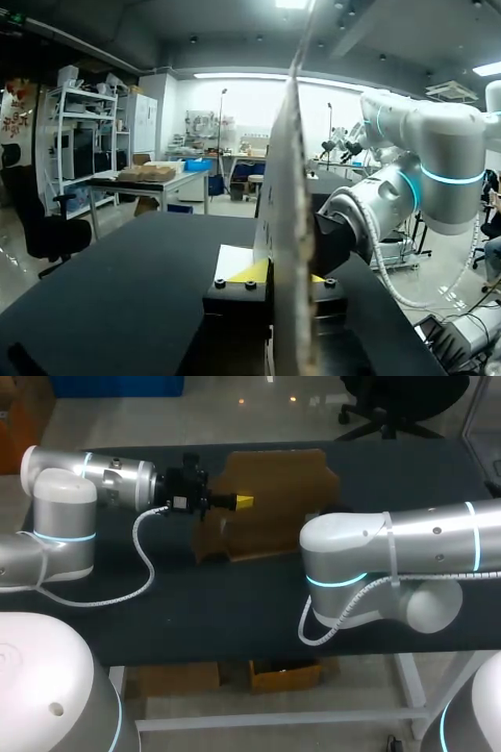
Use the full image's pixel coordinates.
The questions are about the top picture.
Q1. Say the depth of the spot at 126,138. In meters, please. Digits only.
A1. 3.219

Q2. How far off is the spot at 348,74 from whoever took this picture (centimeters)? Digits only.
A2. 381.5

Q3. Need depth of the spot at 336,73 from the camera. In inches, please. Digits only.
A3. 151.4

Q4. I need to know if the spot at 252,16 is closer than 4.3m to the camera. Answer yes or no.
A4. Yes

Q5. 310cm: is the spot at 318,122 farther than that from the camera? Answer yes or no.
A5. Yes

